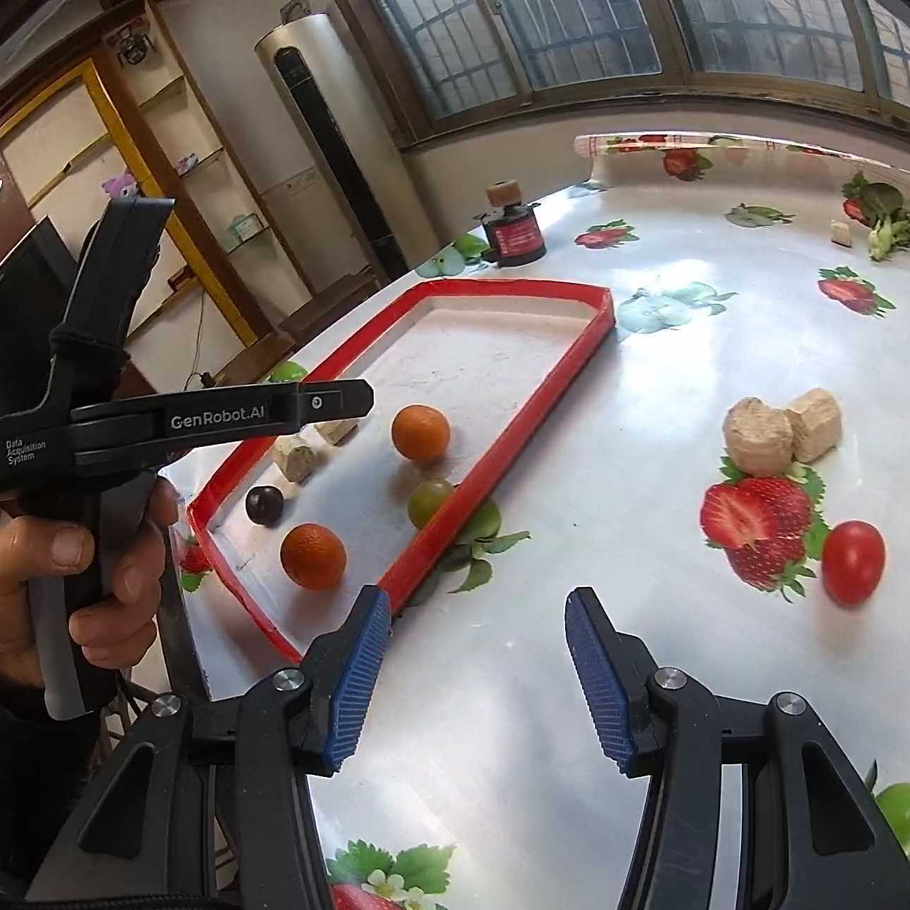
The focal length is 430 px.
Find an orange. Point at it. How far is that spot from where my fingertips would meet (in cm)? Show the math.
Where the fingertips would meet: at (477, 604), depth ≈ 12.9 cm
Orange: at (312, 554), depth ≈ 20.8 cm
Ahead = object depth - fingertip depth = 20.8 - 12.9 = 7.9 cm
Right of the fingertips ≈ -8.3 cm
Down from the fingertips ≈ -0.1 cm
Distance = √(ahead² + right² + down²) = √(7.9² + (-8.3)² + (-0.1)²) = 11.5 cm
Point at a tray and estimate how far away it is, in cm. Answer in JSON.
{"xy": [480, 350], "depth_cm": 32.3}
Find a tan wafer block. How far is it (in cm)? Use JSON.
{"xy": [816, 414], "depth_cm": 16.0}
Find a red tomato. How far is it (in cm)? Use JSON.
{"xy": [839, 576], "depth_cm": 12.0}
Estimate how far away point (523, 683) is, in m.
0.164
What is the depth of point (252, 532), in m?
0.281
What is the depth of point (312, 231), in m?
1.802
